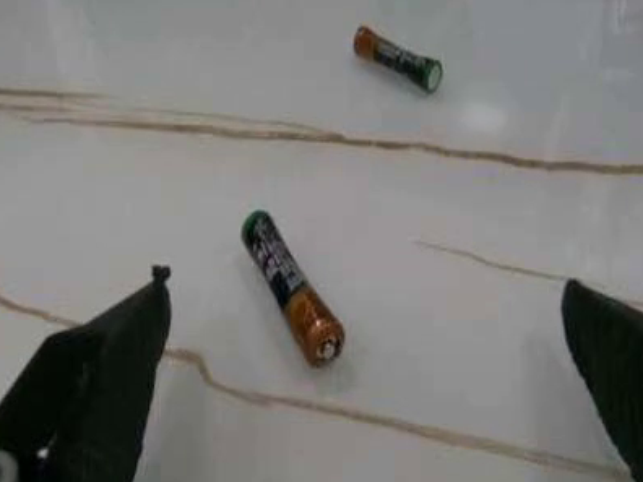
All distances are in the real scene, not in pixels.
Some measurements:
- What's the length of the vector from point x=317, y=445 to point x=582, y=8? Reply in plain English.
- roughly 22.8 cm
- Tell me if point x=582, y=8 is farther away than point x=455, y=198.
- yes
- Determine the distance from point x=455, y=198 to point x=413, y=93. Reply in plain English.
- It's about 5.7 cm.
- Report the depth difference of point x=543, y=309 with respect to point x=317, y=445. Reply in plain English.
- 2.3 cm, approximately.
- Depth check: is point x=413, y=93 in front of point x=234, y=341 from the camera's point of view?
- no
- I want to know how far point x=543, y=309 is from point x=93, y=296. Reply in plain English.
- My estimate is 11.8 cm.
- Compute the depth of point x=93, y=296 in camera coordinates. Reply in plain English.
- Roughly 14.2 cm from the viewpoint.
